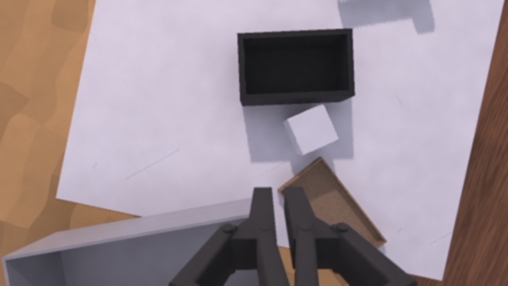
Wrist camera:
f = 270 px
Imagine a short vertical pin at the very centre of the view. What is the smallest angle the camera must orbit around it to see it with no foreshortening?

89°

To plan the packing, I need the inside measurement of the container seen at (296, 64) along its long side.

9 cm

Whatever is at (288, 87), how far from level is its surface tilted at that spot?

0°

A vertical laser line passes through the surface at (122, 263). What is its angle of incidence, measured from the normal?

0°

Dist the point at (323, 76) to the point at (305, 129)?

7 cm

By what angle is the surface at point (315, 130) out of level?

0°

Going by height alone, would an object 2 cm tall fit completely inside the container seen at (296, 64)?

yes

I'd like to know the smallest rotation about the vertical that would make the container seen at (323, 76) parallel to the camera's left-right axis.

2°

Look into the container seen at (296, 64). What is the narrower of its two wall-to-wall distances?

5 cm

